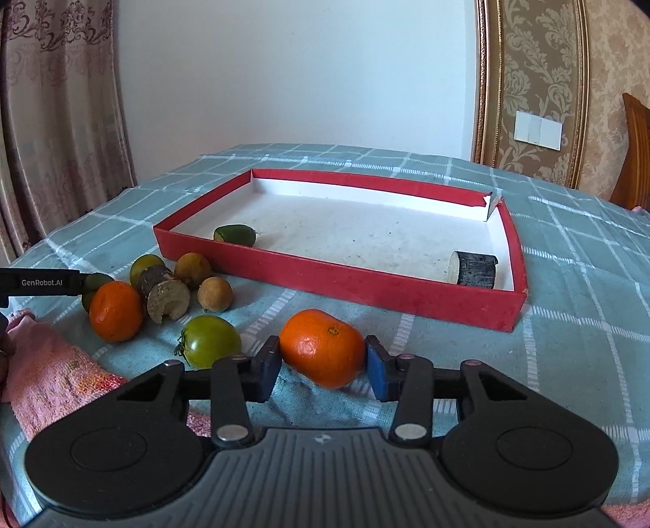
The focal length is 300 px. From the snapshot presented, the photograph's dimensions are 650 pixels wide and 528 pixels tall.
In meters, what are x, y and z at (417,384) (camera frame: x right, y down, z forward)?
(0.026, 0.031, 0.077)

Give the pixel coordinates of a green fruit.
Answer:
[235,235]

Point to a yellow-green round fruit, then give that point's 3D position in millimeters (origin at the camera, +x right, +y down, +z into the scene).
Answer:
(145,266), at (-140, -4, 213)

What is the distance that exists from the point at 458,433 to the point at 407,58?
3.130 ft

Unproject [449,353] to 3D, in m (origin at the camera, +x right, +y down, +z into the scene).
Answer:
(0.079, 0.052, 0.174)

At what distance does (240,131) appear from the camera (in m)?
0.906

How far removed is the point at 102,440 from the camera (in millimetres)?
44

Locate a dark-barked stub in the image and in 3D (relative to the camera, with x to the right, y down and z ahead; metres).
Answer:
(473, 268), at (0.106, -0.002, 0.194)

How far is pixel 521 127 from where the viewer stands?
26.32 inches

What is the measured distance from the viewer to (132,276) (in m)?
0.213

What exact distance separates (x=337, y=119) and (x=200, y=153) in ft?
1.623

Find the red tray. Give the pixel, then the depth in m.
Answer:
[366,284], 0.202 m

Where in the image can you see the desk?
[589,293]

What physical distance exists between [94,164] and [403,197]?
3.553ft

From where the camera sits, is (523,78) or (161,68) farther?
(161,68)

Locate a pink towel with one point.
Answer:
(53, 366)

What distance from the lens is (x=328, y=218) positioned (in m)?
0.331

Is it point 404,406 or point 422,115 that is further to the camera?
point 422,115

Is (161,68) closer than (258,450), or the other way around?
(258,450)

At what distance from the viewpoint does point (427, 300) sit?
0.629 feet

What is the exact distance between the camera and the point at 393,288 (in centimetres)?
19.5

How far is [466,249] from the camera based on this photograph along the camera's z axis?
0.274 meters

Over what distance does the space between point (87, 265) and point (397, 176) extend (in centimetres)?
46.8
